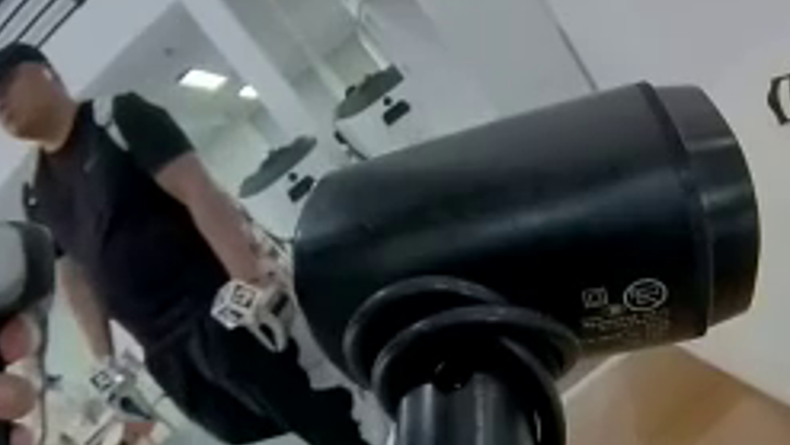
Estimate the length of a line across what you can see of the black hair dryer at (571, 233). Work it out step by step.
True size ≈ 12.1 cm
Edge pixels: (300, 299), (754, 189)
Size in pixels = sqrt((754 - 300)^2 + (299 - 189)^2) = 467 px
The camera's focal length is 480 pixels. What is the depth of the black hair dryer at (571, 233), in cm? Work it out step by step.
Distance from the camera = focal length * true size / size in pixels = 480 * 12.1 / 467 = 12.4 cm
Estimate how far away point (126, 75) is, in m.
2.825
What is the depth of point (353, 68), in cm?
354.8
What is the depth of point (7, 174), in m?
2.581
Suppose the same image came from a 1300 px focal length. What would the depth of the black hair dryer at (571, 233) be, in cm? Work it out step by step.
Distance from the camera = focal length * true size / size in pixels = 1300 * 12.1 / 467 = 33.7 cm
